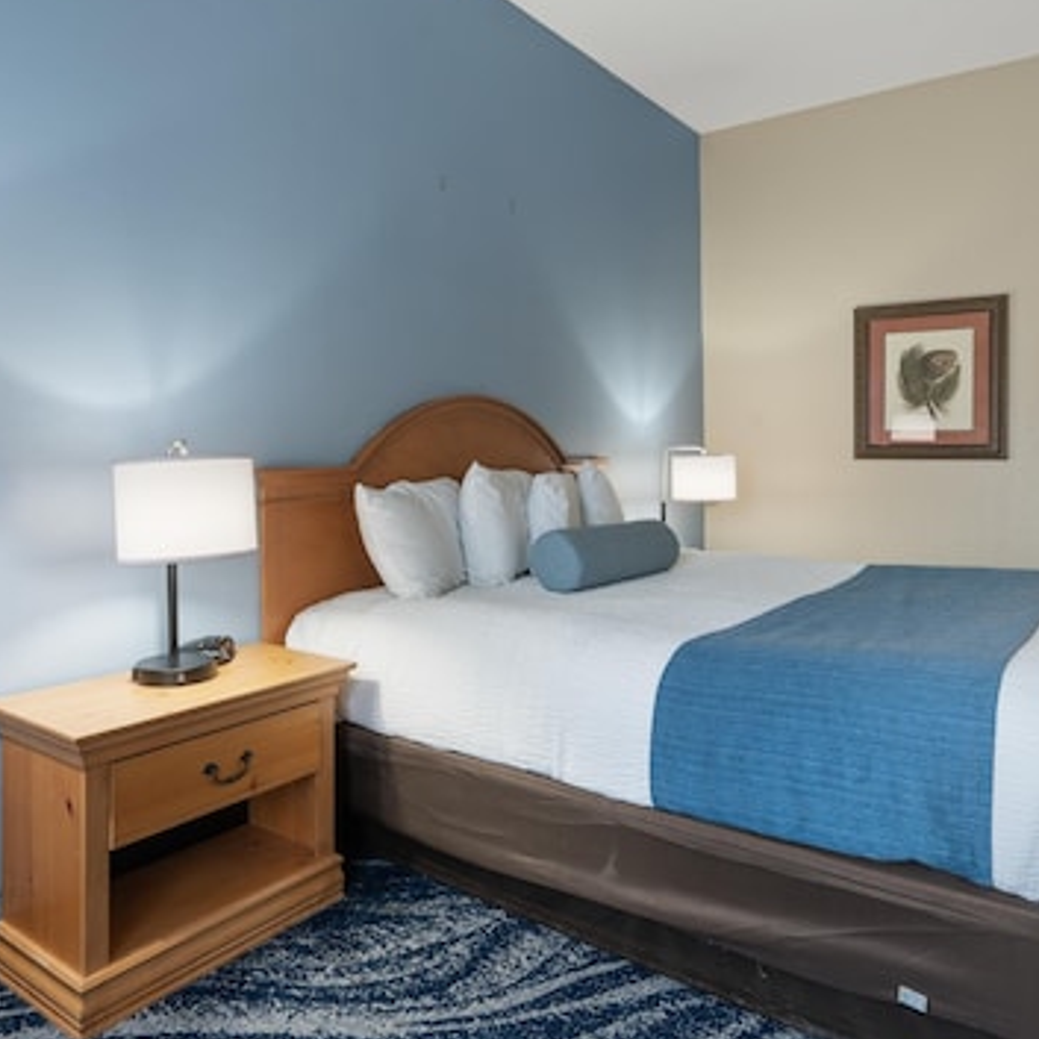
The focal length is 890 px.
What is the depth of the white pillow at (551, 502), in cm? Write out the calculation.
Edge pixels: (535, 474), (535, 542)
Real size ~ 23.7 cm
Size in pixels = 542 - 474 = 68 px
Depth = focal length * real size / size in pixels = 890 * 23.7 / 68 = 310.2 cm
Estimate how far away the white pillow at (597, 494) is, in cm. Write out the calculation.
Edge pixels: (591, 462), (603, 525)
Real size ~ 24.9 cm
Size in pixels = sqrt((603 - 591)**2 + (525 - 462)**2) = 64 px
Depth = focal length * real size / size in pixels = 890 * 24.9 / 64 = 346.3 cm
